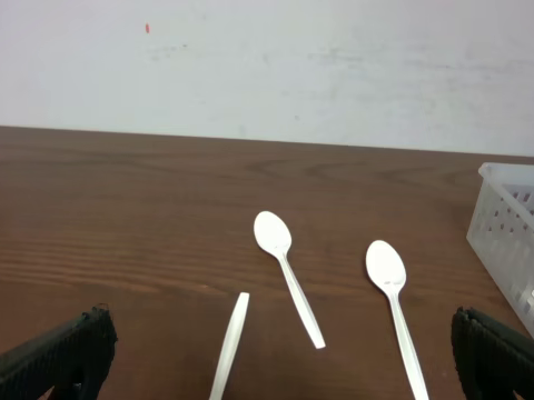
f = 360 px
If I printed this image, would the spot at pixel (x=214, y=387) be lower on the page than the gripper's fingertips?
yes
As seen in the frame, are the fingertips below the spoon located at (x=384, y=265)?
yes
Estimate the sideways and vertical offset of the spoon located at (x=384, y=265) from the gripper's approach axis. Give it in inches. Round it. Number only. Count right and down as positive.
4, 6
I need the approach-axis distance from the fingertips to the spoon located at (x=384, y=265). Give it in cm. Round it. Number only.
22
